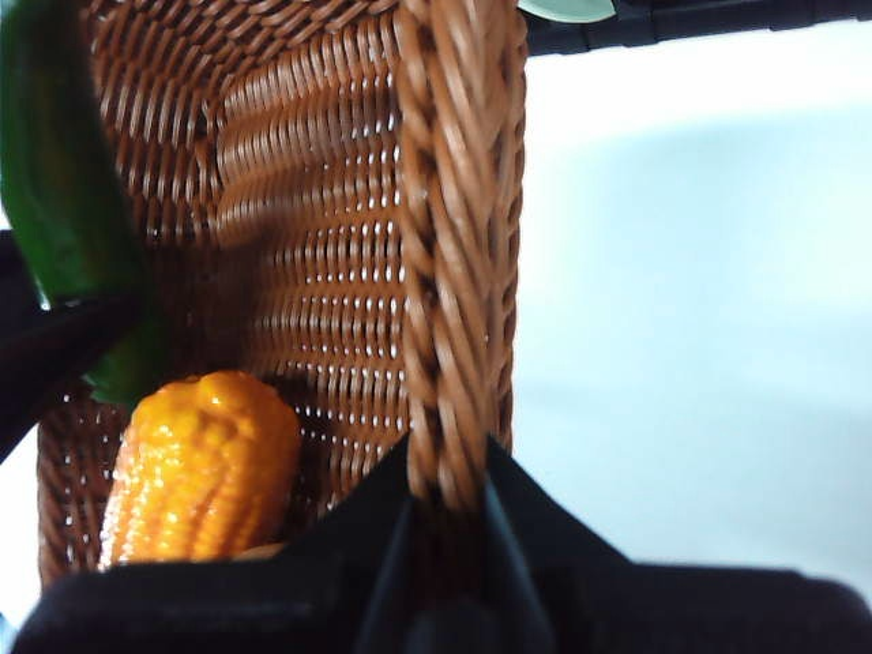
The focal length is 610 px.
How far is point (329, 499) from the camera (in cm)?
19.9
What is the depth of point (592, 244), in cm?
40.1
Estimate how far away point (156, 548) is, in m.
0.176
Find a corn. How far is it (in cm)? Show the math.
Pixel: (202, 470)
Opposite edges: (116, 465), (293, 481)
Span in pixels = √((293 - 116)² + (481 - 465)²) = 178 px
True span ≈ 5.3 cm
Distance from the camera = focal length · true span / span in pixels = 610 · 5.3 / 178 = 18.2 cm
